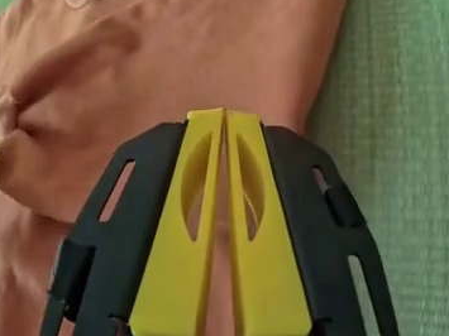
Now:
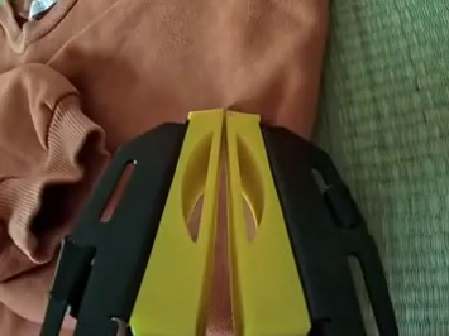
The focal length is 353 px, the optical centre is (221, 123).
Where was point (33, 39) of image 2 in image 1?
out of view
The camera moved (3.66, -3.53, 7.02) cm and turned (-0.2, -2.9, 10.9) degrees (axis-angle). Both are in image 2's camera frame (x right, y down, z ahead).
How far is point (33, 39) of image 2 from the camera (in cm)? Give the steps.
Match in image 1: out of view, so can't triangulate
Depth by eye ≈ 32.8 cm
